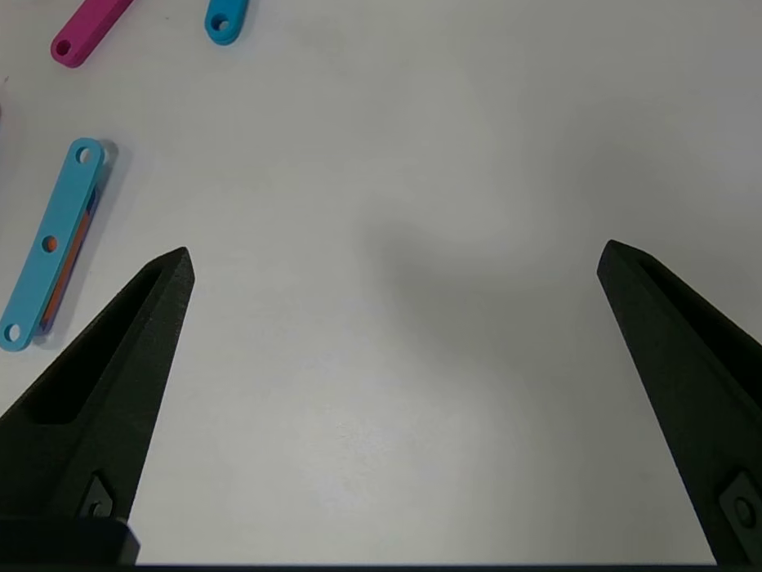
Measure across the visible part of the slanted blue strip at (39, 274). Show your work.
Physical span: about 11.7 cm
Edge pixels: (9, 350), (93, 140)
Span in the image = sqrt((93 - 9)^2 + (350 - 140)^2) = 226 px
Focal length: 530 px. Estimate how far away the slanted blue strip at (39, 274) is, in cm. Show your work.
Distance = focal length * physical span / span in the image = 530 * 11.7 / 226 = 27.4 cm
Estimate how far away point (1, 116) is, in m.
0.305
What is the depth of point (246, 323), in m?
0.265
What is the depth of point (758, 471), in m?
0.073
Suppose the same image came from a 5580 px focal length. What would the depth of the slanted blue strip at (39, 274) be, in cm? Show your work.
Distance = focal length * physical span / span in the image = 5580 * 11.7 / 226 = 288.9 cm
